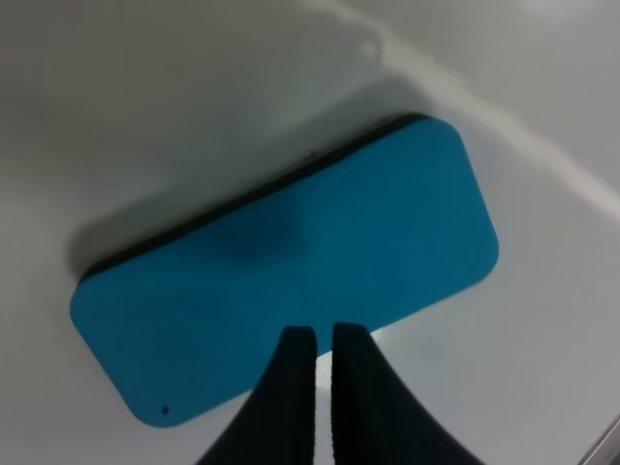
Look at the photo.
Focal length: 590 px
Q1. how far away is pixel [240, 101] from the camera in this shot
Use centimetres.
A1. Maybe 15.0 cm.

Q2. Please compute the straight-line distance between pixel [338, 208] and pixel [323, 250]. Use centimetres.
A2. I get 1.2 cm.

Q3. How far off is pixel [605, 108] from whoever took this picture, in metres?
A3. About 0.169 m.

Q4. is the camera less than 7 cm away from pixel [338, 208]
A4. No.

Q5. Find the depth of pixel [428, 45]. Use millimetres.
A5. Roughly 155 mm from the viewpoint.

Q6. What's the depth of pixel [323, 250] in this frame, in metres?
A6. About 0.156 m from the camera.

